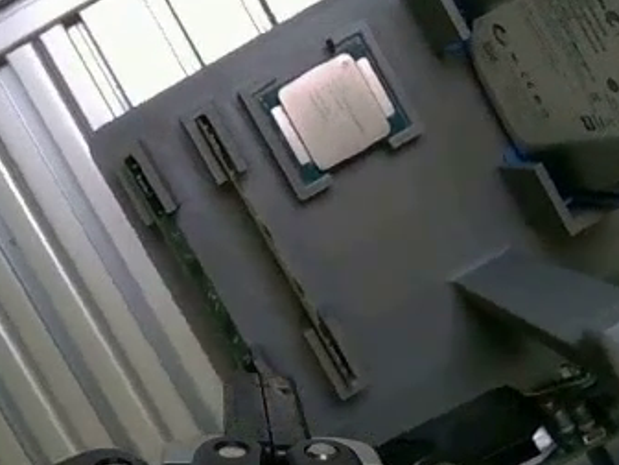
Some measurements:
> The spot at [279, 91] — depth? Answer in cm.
32.1 cm
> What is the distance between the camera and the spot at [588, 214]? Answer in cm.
32.0 cm
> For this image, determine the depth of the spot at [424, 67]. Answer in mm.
343 mm
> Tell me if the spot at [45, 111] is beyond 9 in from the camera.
yep
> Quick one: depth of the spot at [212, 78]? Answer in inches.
13.0 in
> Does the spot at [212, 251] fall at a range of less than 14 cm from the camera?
nope
